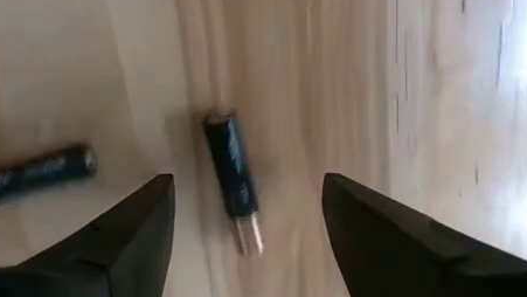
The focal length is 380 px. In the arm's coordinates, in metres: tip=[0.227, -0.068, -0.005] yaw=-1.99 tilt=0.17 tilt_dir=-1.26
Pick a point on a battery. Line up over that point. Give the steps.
Battery: at (223, 131)
Where the gripper would land: (246, 183)
Gap right in the image ≈ -0.007 m
Gap up in the image ≈ 0.016 m
Image right, in the arm's axes = (cos(yaw), sin(yaw)) = (cos(-1.99), sin(-1.99)) = (-0.407, -0.913)
Image up, in the arm's axes = (-sin(yaw), cos(yaw)) = (0.913, -0.407)
Move = gap right · image right + gap up · image up = -0.007 · (-0.407, -0.913) + 0.016 · (0.913, -0.407) = (0.017, 0.000) m
Goal = tip + move = (0.227, -0.068) + (0.017, 0.000) = (0.244, -0.068) m
Distance to move = √(0.017² + 0.000²) = 0.017 m
Lined up before the move (within 0.02 m)? 0.017 < 0.02, so yes
